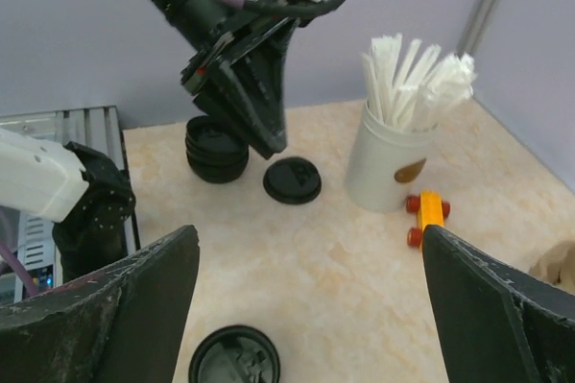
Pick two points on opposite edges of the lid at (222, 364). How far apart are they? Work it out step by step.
Real size ≈ 9.1 cm
Opposite edges: (190, 364), (279, 364)
Size in the image = 279 − 190 = 89 px
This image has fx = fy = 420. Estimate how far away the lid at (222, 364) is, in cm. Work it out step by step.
Depth = focal length × real size ÷ size in the image = 420 × 9.1 ÷ 89 = 42.9 cm
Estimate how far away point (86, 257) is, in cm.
43.7
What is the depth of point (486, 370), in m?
0.09
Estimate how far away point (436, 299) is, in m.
0.13
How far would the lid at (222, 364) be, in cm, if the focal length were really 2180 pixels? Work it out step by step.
Depth = focal length × real size ÷ size in the image = 2180 × 9.1 ÷ 89 = 222.9 cm
